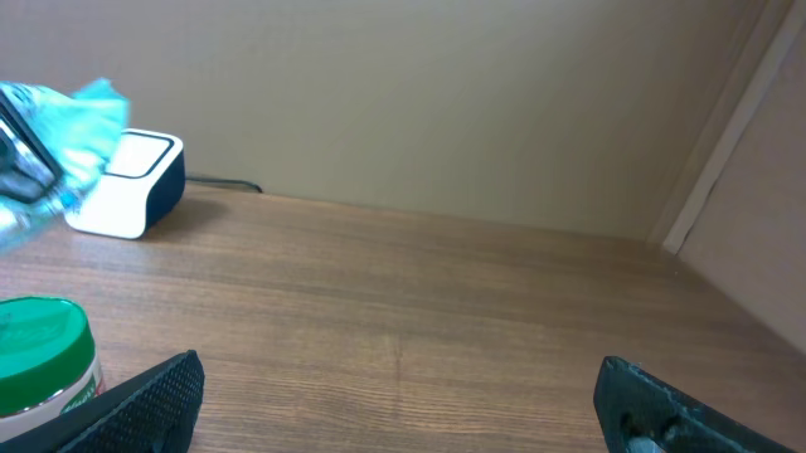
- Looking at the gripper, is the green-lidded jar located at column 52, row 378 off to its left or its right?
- left
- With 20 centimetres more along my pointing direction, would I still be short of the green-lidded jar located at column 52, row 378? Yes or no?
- no
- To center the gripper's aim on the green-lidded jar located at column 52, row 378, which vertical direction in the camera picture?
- down
